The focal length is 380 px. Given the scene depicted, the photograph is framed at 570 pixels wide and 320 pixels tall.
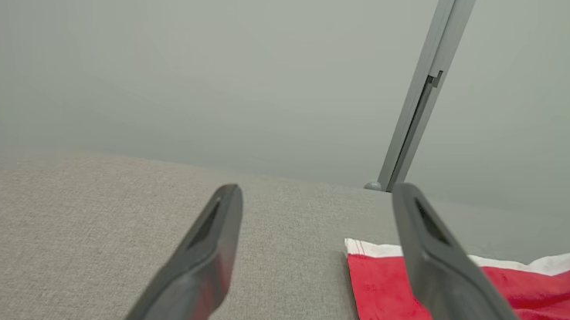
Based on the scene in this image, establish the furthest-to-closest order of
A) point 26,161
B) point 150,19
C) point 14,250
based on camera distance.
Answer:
point 150,19 → point 26,161 → point 14,250

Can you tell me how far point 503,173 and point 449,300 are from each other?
2.918ft

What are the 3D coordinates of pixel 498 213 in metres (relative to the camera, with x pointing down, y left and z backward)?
(0.077, -0.309, -0.515)

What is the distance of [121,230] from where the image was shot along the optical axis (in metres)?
0.34

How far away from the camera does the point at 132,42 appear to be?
0.68 m

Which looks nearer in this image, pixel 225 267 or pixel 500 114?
pixel 225 267

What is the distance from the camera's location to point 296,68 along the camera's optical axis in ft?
2.30

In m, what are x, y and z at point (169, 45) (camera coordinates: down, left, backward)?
(-0.199, 0.197, -0.680)

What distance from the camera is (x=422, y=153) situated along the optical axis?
800 mm

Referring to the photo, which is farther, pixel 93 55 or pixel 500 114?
pixel 500 114

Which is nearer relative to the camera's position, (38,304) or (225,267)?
(225,267)

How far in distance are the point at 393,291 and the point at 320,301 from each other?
5.9cm

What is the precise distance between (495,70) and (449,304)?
0.79m

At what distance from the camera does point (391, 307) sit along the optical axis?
283 mm

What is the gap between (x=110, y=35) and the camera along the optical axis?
2.201 ft

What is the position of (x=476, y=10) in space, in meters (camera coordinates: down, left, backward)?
(-0.279, -0.355, -0.668)

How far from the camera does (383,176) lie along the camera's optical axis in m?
0.81

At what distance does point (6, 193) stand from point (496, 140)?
0.83m

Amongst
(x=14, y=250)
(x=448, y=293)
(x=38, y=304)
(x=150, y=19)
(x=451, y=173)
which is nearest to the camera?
(x=448, y=293)

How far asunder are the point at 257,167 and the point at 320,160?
0.13 metres

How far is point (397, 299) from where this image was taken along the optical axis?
290 mm

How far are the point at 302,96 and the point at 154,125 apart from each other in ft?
0.94

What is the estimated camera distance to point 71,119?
0.73 meters
